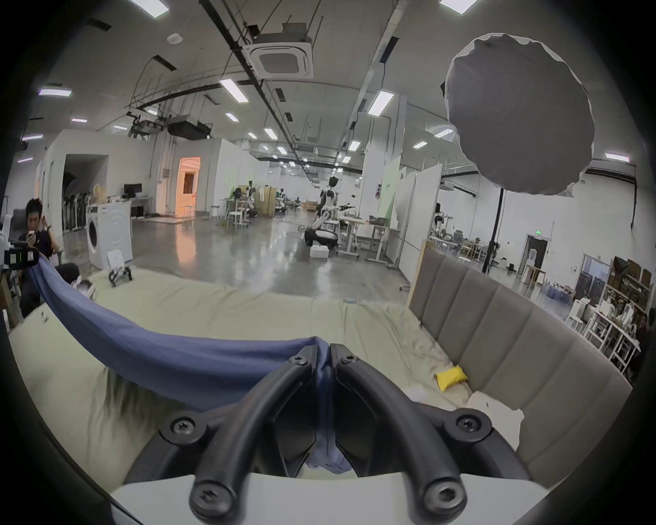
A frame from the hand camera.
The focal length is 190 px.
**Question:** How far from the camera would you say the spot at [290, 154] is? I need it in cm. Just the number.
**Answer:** 662.8

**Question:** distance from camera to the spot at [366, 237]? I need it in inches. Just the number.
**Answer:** 213.0

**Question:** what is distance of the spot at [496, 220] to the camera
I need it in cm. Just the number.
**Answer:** 92.9

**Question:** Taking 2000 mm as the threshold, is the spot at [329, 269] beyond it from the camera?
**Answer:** Yes.

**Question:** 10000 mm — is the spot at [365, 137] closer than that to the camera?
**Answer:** Yes.

